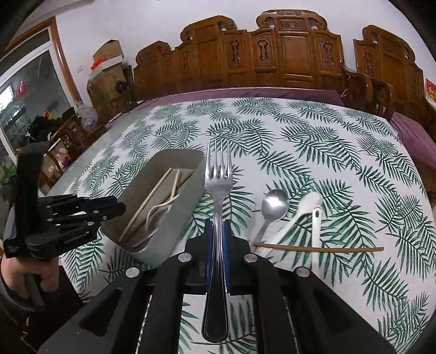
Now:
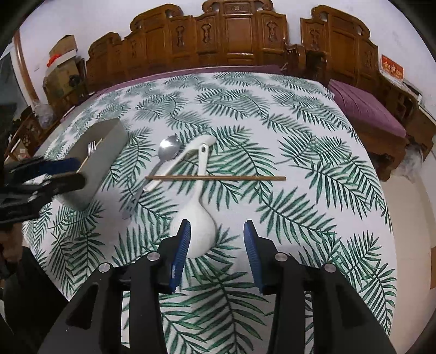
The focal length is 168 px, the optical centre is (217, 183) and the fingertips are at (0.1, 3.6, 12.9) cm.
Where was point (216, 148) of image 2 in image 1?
[325, 210]
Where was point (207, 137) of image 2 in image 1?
[317, 196]
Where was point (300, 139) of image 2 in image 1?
[390, 200]
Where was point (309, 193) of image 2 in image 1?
[397, 262]
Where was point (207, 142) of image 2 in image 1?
[319, 204]
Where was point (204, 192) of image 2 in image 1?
[320, 266]
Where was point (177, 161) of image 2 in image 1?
[290, 226]
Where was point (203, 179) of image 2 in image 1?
[319, 251]
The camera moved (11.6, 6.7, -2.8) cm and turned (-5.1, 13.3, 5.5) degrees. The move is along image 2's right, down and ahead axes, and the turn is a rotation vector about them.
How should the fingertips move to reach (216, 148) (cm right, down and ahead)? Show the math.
Same point in image 1: (325, 210)
Lens distortion: too large to triangulate
Depth ≈ 28.2 cm
Right of the camera = (x - centre x) · depth / focal length = (216 - 217) · 28.2 / 168 = -0.2 cm
Down from the camera = (y - centre y) · depth / focal length = (148 - 183) · 28.2 / 168 = -5.9 cm
From the fingertips = (right, down, depth) - fingertips = (-0.2, -5.9, 28.2) - (0.1, 3.6, 12.9) = (-0.3, -9.5, 15.3) cm
Between the fingers? no
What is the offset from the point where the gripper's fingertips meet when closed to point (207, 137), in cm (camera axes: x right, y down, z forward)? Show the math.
Same point in image 1: (317, 196)
Lens distortion: too large to triangulate
Depth ≈ 28.3 cm
Right of the camera ≈ -1.7 cm
Down from the camera ≈ -8.0 cm
From the fingertips = (right, down, depth) - fingertips = (-1.7, -8.0, 28.3) - (0.1, 3.6, 12.9) = (-1.8, -11.6, 15.4) cm
Between the fingers? no
